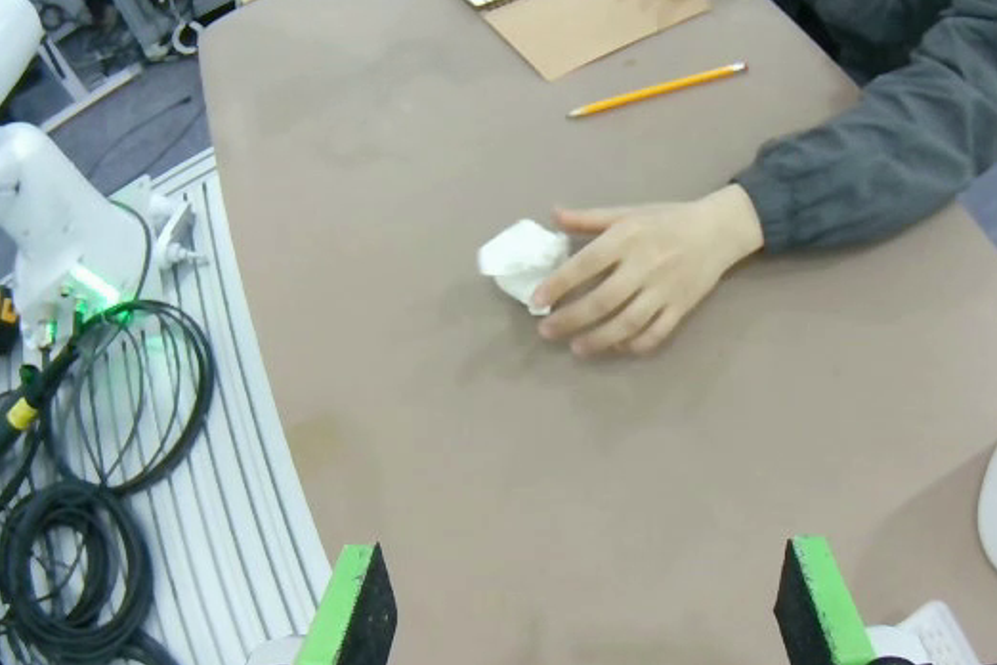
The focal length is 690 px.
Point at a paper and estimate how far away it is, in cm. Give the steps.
Pixel: (522, 258)
Edges: (509, 293), (537, 224)
Size in pixels = √((537 - 509)² + (293 - 224)²) = 74 px
True size ≈ 5.7 cm
Depth = focal length × true size / size in pixels = 690 × 5.7 / 74 = 53.1 cm
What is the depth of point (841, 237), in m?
0.499
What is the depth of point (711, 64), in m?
0.623
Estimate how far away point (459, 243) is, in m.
0.547
